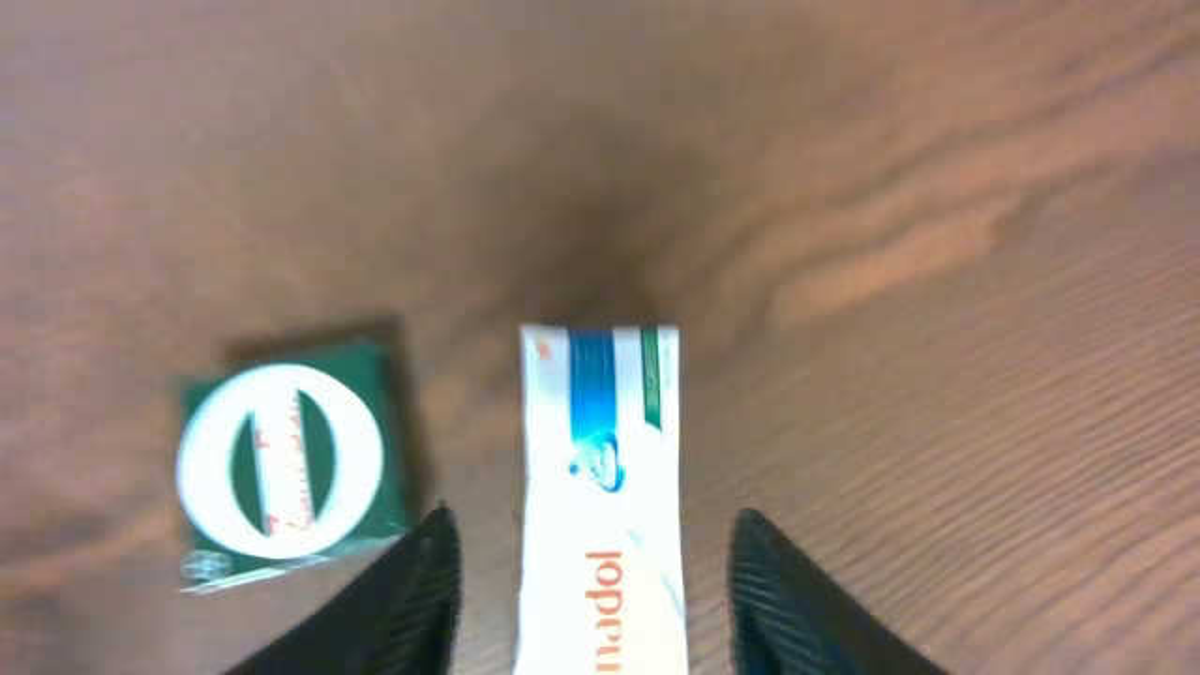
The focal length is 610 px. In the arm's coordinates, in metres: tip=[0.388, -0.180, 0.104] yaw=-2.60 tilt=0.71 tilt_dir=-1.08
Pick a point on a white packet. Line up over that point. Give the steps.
White packet: at (602, 574)
Where the gripper would land: (581, 536)
Gap right in the image ≈ 0.006 m
Gap up in the image ≈ -0.011 m
Image right, in the arm's axes = (cos(yaw), sin(yaw)) = (cos(-2.60), sin(-2.60)) = (-0.857, -0.516)
Image up, in the arm's axes = (-sin(yaw), cos(yaw)) = (0.516, -0.857)
Move = gap right × image right + gap up × image up = 0.006 × (-0.857, -0.516) + (-0.011) × (0.516, -0.857) = (-0.011, 0.006) m
Goal = tip + move = (0.388, -0.180) + (-0.011, 0.006) = (0.377, -0.174) m
Length of the move = √((-0.011)² + 0.006²) = 0.013 m
Already lined up (within 0.02 m)? 0.013 < 0.02, so yes
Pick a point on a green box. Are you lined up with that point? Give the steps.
Green box: at (289, 477)
Where the gripper would land: (581, 536)
Gap right in the image ≈ -0.088 m
Gap up in the image ≈ 0.015 m
Image right, in the arm's axes = (cos(yaw), sin(yaw)) = (cos(-2.60), sin(-2.60)) = (-0.857, -0.516)
Image up, in the arm's axes = (-sin(yaw), cos(yaw)) = (0.516, -0.857)
Move = gap right × image right + gap up × image up = -0.088 × (-0.857, -0.516) + 0.015 × (0.516, -0.857) = (0.083, 0.033) m
Goal = tip + move = (0.388, -0.180) + (0.083, 0.033) = (0.471, -0.147) m
Length of the move = √(0.083² + 0.033²) = 0.089 m
Lined up (within 0.02 m)? 0.089 ≥ 0.02, so no
